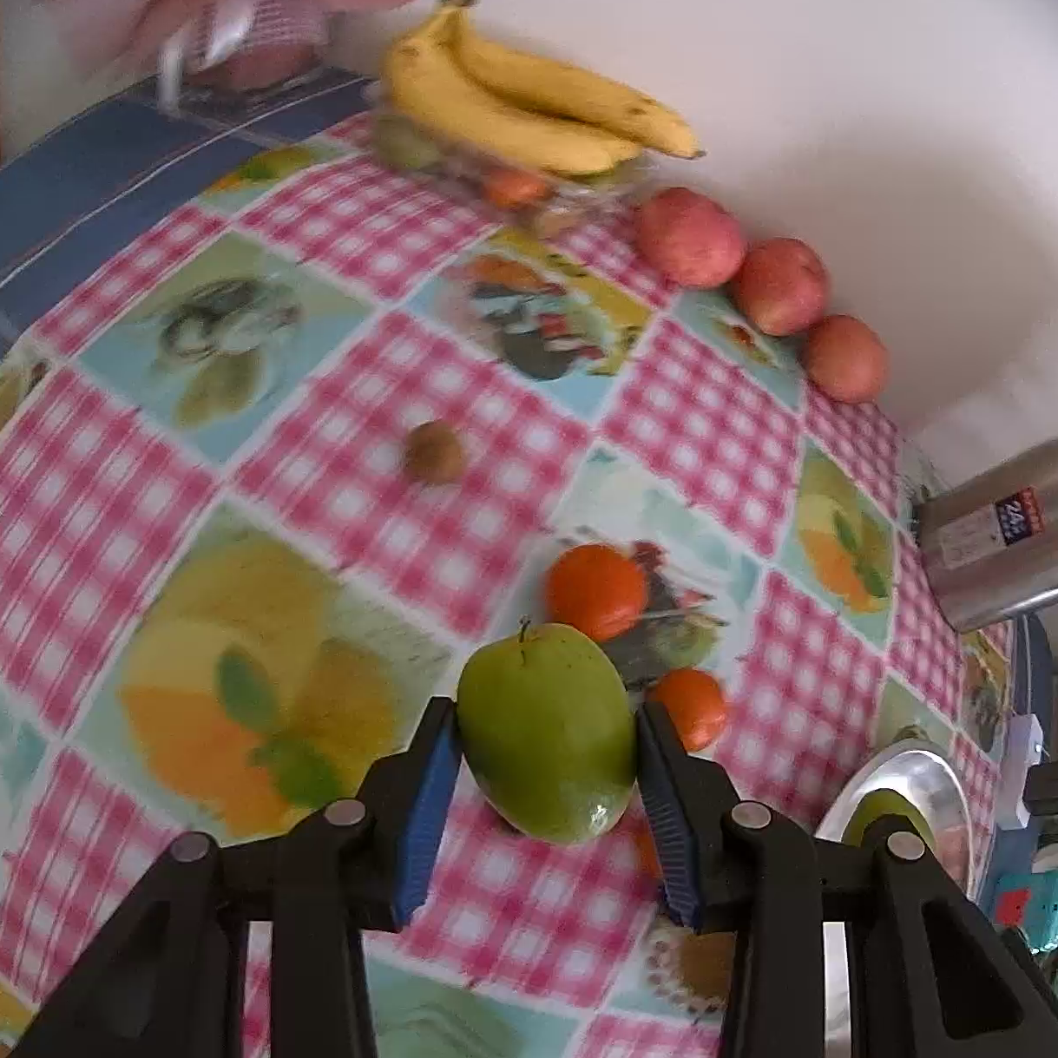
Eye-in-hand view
Planning a pinch grasp: is the green fruit at 548,727 narrower than the 90 millimetres finger gap? Answer yes or no.
Yes.

Work out how far the green fruit at 548,727 is from the camera's viewpoint. (Unit: mm) No need to be exact. Say it as you would aloud.
One hundred three millimetres.

Looking at this photo, what's the depth of the steel bowl in mm? No need to be exact. Say it as you would aloud.
Two hundred sixty-two millimetres.

